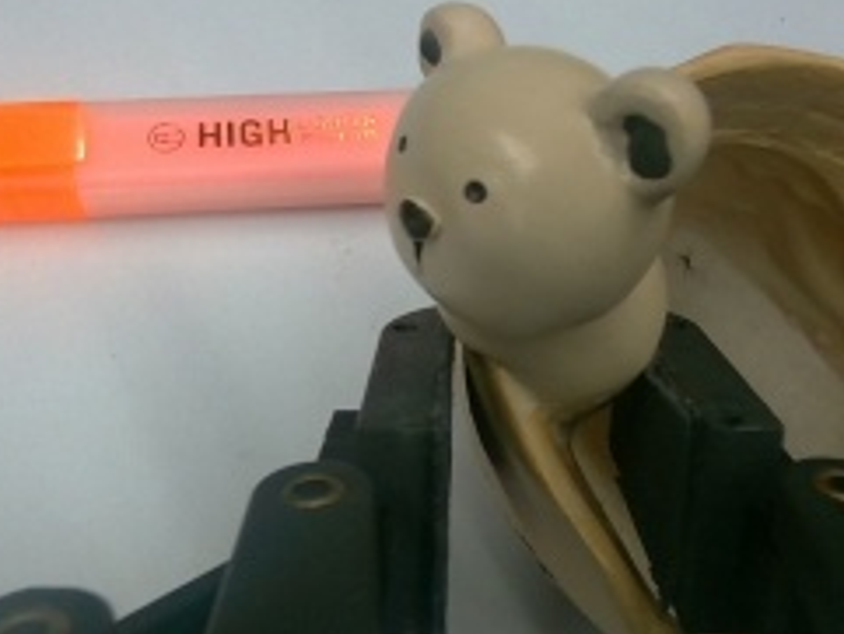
To get the tan bear-head cup at (x=544, y=155) over to the orange highlighter at (x=40, y=159), would it have to go right or left in the image?
=> left
The tan bear-head cup at (x=544, y=155) is the target. Does the orange highlighter at (x=40, y=159) need to go farther from the camera or closer to it to reach it? Answer with one word.
=> closer
With an aperture of 2 in, is the gripper wide enough for the tan bear-head cup at (x=544, y=155)?
=> Yes
